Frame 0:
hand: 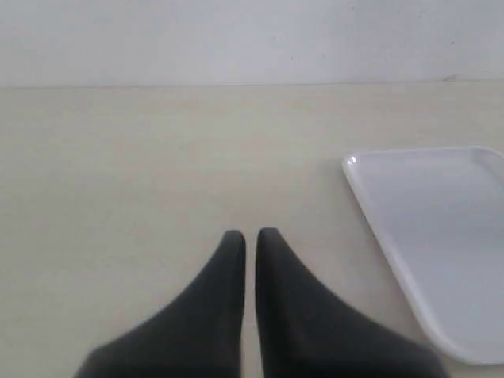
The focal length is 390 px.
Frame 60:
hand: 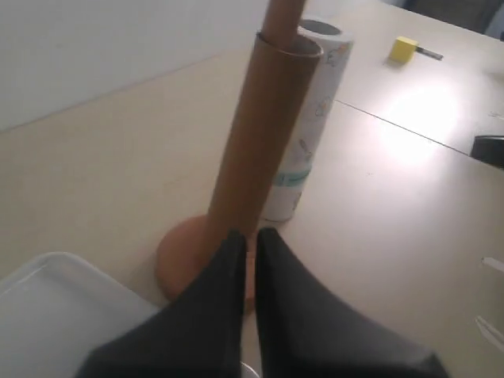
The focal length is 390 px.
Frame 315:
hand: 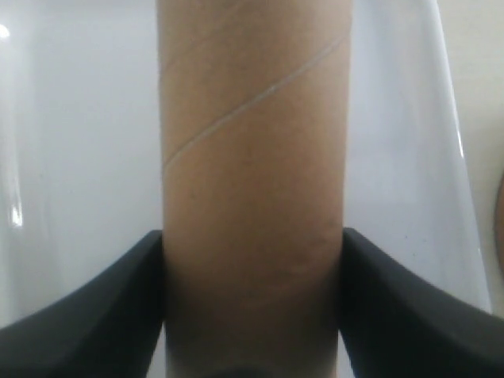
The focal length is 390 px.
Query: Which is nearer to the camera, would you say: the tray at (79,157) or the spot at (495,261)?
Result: the tray at (79,157)
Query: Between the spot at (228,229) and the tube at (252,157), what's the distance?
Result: 1.8cm
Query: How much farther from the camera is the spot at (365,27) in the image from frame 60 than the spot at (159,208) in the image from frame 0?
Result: 102.9cm
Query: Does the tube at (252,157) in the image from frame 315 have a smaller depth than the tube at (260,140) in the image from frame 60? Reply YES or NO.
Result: YES
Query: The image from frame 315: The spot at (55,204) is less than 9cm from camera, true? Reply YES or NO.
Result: NO
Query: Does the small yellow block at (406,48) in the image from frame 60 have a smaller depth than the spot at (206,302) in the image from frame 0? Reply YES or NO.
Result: NO
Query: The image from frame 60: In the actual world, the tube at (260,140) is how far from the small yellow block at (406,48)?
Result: 104.7cm
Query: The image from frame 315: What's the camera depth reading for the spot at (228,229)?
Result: 8.9cm
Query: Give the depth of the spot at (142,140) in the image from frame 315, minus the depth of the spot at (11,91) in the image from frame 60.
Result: -37.3cm
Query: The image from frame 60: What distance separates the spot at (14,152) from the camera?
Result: 53.0cm
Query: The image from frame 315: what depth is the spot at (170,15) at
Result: 8.7cm
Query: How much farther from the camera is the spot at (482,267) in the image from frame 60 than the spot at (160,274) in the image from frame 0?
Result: 17.9cm
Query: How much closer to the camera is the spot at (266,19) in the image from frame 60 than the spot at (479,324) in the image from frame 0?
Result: 4.0cm
